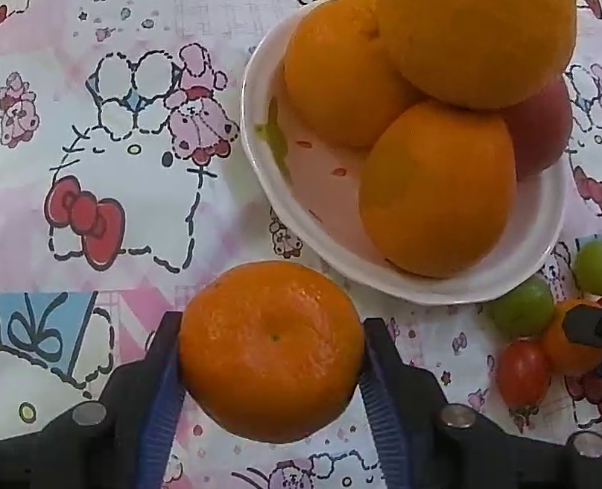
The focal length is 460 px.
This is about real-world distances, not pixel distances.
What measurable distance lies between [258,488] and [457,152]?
0.17 meters

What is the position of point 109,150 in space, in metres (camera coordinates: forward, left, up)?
(0.218, 0.098, 0.047)

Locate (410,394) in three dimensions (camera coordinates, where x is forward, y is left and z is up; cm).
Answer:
(9.0, -2.3, -3.1)

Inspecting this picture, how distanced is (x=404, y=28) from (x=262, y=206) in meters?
0.11

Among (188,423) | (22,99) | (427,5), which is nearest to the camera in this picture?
(427,5)

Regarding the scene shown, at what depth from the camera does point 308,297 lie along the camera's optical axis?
10.5 cm

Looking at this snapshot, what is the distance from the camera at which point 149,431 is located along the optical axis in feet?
0.26

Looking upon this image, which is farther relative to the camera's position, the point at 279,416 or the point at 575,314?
the point at 575,314

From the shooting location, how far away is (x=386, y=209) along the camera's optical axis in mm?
196

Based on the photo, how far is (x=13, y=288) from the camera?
0.18 metres

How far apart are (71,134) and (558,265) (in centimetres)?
29.3

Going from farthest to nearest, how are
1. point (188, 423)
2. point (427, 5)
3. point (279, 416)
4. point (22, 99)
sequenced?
point (22, 99), point (188, 423), point (427, 5), point (279, 416)

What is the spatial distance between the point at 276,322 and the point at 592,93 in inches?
13.76

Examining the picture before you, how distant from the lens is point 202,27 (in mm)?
257

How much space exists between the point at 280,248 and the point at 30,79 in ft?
0.59

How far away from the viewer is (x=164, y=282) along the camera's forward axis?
0.20 meters

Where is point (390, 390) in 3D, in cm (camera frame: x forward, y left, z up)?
(9.2, -1.9, -3.1)

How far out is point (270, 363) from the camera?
95mm

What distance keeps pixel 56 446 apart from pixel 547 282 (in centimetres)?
26.1

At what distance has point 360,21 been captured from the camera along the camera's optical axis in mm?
201

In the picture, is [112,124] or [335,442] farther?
[112,124]

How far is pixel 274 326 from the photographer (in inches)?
3.90

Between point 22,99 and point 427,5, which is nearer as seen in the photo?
point 427,5
